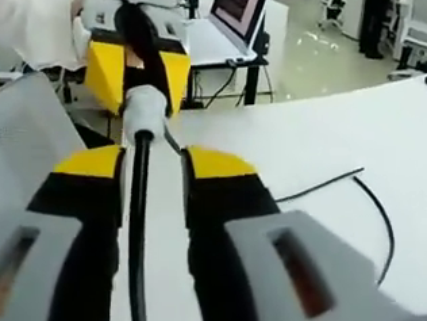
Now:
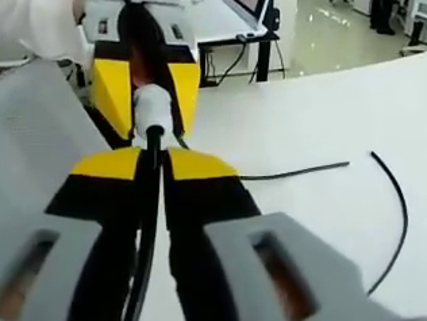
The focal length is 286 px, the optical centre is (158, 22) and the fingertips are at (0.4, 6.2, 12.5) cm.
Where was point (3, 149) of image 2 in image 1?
out of view
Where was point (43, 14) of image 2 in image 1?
[41, 19]
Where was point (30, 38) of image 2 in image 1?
[25, 46]
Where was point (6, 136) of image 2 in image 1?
out of view
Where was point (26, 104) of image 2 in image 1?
[16, 117]
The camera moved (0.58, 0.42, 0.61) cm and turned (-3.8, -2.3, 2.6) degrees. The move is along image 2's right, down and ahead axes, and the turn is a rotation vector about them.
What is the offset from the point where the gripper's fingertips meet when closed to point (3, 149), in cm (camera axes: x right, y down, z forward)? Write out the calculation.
In image 1: out of view, so can't triangulate
Depth by eye: about 23.8 cm
Right of the camera: about -15.7 cm
Down from the camera: about 12.9 cm
From the fingertips = (right, down, depth) - fingertips = (-15.7, 12.9, 23.8) - (0.4, 6.2, 12.5) = (-16.1, 6.7, 11.3) cm
Is that point where the fingertips would close? no
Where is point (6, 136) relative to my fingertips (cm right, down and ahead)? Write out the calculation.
In image 1: out of view, so can't triangulate
Depth by eye: about 24.9 cm
Right of the camera: about -15.8 cm
Down from the camera: about 11.8 cm
From the fingertips = (right, down, depth) - fingertips = (-15.8, 11.8, 24.9) - (0.4, 6.2, 12.5) = (-16.2, 5.6, 12.4) cm
Is that point where the fingertips would close? no
